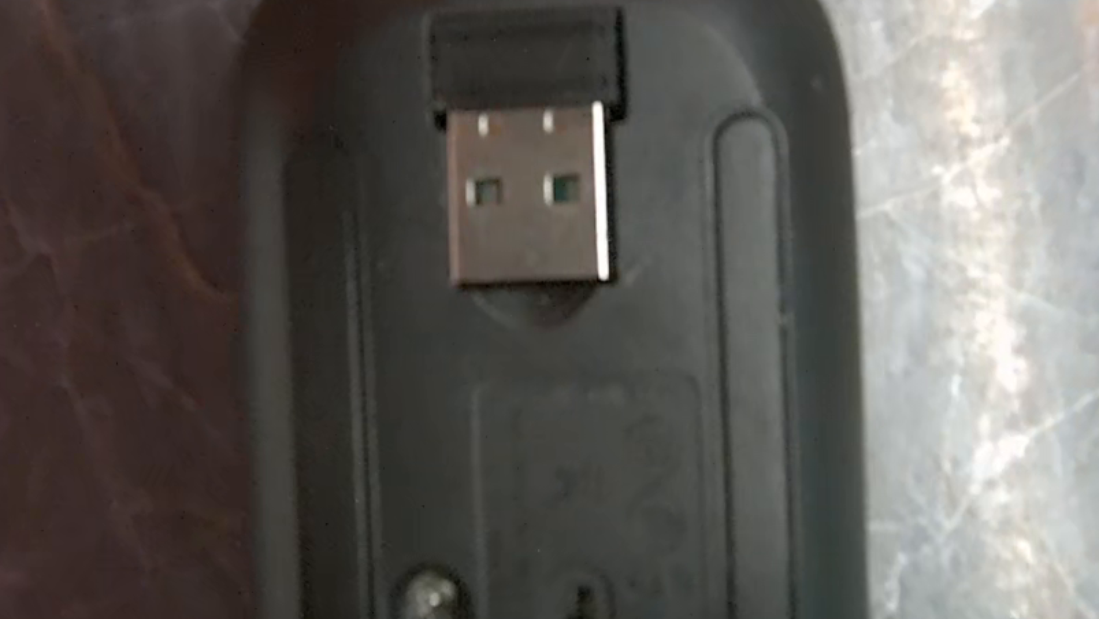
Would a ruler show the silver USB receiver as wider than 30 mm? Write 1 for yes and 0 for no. 0
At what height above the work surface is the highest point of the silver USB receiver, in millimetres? Approximately 26 mm
